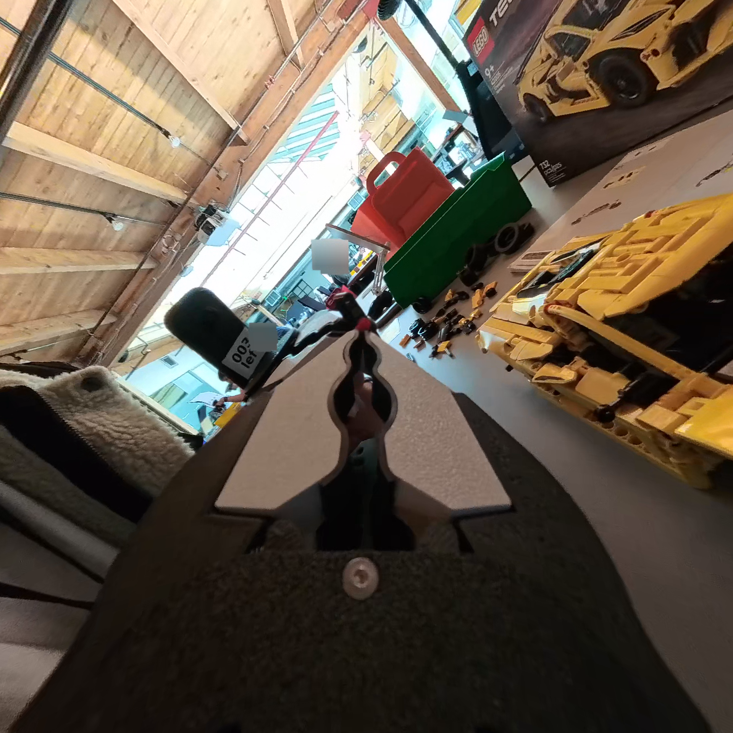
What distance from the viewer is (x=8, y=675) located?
0.16 m

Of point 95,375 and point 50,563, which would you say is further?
point 95,375

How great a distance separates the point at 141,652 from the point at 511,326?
9.13 inches

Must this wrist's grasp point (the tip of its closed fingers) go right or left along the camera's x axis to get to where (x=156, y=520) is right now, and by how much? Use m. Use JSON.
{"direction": "left", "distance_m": 0.041}

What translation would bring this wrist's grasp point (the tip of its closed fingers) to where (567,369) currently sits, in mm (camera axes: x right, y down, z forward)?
(106, 17, 8)

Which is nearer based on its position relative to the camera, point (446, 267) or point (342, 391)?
point (342, 391)

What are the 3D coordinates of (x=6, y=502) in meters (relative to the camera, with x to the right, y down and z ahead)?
(-0.250, 0.094, 0.213)

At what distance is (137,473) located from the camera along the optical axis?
25.3 cm

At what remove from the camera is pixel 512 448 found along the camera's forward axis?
0.253 ft

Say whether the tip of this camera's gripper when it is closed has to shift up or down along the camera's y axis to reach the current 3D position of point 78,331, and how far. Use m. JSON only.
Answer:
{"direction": "up", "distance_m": 0.478}

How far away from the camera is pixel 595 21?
0.33 metres

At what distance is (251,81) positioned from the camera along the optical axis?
409.3 centimetres

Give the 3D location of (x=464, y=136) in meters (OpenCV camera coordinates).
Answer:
(1.216, -2.845, 3.804)

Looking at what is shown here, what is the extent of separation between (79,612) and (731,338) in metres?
0.38

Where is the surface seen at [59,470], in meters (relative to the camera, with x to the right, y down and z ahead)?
(-0.234, 0.079, 0.234)

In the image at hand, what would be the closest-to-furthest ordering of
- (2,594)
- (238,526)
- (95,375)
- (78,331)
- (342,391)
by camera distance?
(238,526), (342,391), (2,594), (95,375), (78,331)

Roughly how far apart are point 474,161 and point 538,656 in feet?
13.52

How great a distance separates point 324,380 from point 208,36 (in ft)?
15.83

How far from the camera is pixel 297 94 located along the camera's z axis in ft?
14.56

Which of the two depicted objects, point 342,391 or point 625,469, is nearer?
point 342,391

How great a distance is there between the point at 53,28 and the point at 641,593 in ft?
10.76

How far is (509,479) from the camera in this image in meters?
0.07

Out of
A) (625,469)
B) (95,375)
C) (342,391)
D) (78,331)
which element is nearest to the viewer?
(342,391)

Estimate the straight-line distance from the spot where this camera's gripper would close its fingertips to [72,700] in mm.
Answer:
132

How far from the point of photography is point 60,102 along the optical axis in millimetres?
2513

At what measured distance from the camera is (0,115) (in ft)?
6.22

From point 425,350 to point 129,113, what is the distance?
436.1 cm
